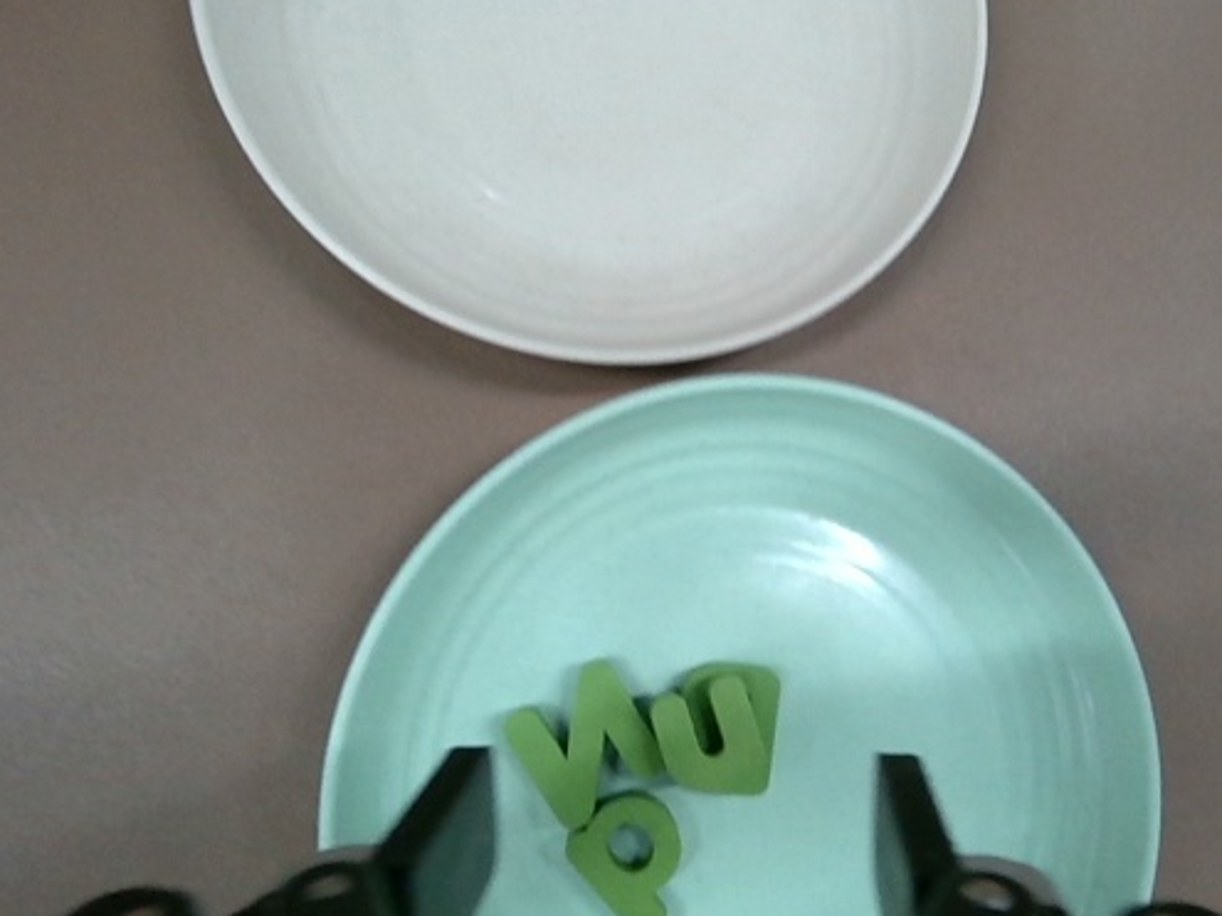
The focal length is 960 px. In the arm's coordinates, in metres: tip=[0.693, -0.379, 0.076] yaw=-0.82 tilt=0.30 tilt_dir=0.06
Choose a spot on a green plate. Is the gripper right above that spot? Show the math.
Green plate: at (810, 529)
Spot straight below the gripper: (648, 758)
Offset right in the image ≈ 0.042 m
Offset up in the image ≈ 0.055 m
Image right, in the arm's axes = (cos(yaw), sin(yaw)) = (cos(-0.82), sin(-0.82)) = (0.682, -0.731)
Image up, in the arm's axes = (-sin(yaw), cos(yaw)) = (0.731, 0.682)
Move = offset right * image right + offset up * image up = 0.042 * (0.682, -0.731) + 0.055 * (0.731, 0.682) = (0.069, 0.007) m
Goal = tip + move = (0.693, -0.379) + (0.069, 0.007) = (0.762, -0.372) m
Distance to move = sqrt(0.069^2 + 0.007^2) = 0.069 m
Lined up (within 0.02 m)? 0.069 >= 0.02, so no
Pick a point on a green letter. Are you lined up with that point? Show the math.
Green letter: at (606, 714)
Spot straight below the gripper: (648, 758)
Offset right in the image ≈ -0.011 m
Offset up in the image ≈ 0.010 m
Image right, in the arm's axes = (cos(yaw), sin(yaw)) = (cos(-0.82), sin(-0.82)) = (0.682, -0.731)
Image up, in the arm's axes = (-sin(yaw), cos(yaw)) = (0.731, 0.682)
Move = offset right * image right + offset up * image up = -0.011 * (0.682, -0.731) + 0.010 * (0.731, 0.682) = (0.000, 0.015) m
Goal = tip + move = (0.693, -0.379) + (0.000, 0.015) = (0.693, -0.364) m
Distance to move = sqrt(0.000^2 + 0.015^2) = 0.015 m
Lined up (within 0.02 m)? 0.015 < 0.02, so yes
